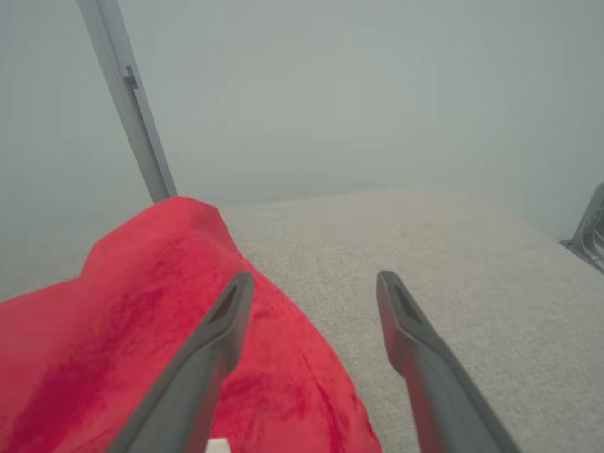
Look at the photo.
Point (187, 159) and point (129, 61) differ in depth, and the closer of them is point (129, 61).
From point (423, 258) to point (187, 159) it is 519 mm.
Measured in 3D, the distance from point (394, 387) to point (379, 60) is 574 mm.
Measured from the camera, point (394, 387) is 168 mm away.
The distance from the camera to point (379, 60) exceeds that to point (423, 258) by 310 mm.
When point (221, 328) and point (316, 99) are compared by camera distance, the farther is point (316, 99).
